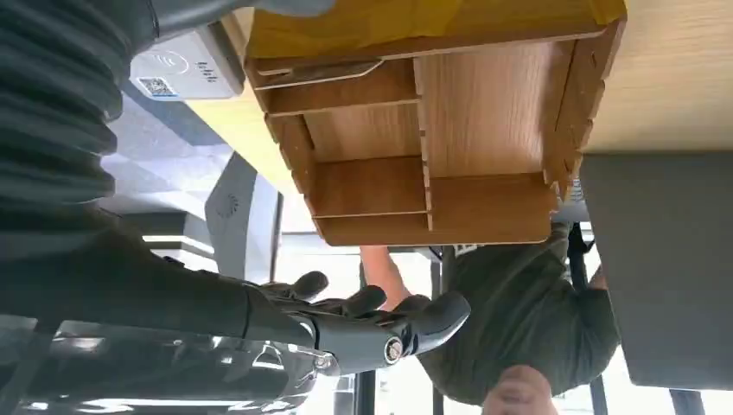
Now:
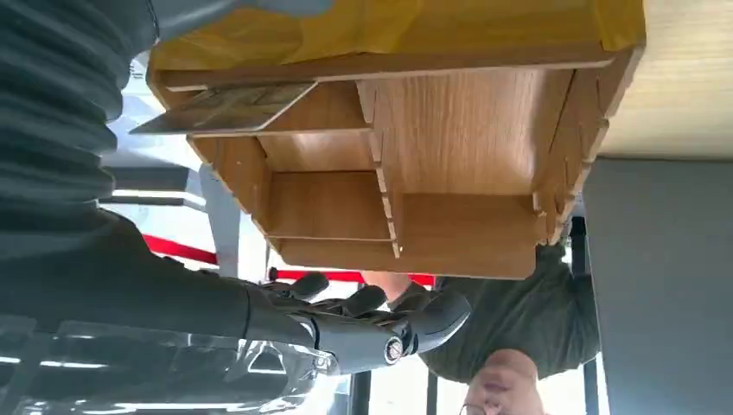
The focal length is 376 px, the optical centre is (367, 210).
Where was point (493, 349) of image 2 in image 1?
[506, 365]
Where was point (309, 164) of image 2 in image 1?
[349, 154]
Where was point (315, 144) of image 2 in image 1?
[357, 135]
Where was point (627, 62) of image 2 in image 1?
[615, 31]
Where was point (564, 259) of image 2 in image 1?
[564, 276]
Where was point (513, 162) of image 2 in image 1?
[526, 141]
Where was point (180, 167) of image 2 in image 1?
[180, 211]
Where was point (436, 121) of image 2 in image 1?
[462, 106]
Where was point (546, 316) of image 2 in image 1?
[553, 331]
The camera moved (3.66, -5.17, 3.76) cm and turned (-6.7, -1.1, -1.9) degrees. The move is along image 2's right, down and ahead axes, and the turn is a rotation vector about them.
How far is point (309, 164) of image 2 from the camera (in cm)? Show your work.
Match in image 1: (349, 154)
Lens distortion: small
With the camera's turn undone = (349, 154) rotated by (6.7, 1.1, 1.9) degrees = (359, 108)
Shift in y = 108 − 164 = -56 px
Pixels from centre = 108 − 210 = -102 px
Depth = (focal length × move down − pixels from centre × move ahead) / shift = (376 × (-5.17) − (-102) × 3.76) / (-56) = (-1943.92 − (-383.52)) / (-56) = -1560.4 / (-56) = 27.9 cm
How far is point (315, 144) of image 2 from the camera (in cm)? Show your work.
Match in image 1: (357, 135)
Lens distortion: small
With the camera's turn undone = (357, 135) rotated by (6.7, 1.1, 1.9) degrees = (367, 88)
Shift in y = 88 − 144 = -56 px
Pixels from centre = 88 − 210 = -122 px
Depth = (focal length × move down − pixels from centre × move ahead) / shift = (376 × (-5.17) − (-122) × 3.76) / (-56) = (-1943.92 − (-458.72)) / (-56) = -1485.2 / (-56) = 26.5 cm
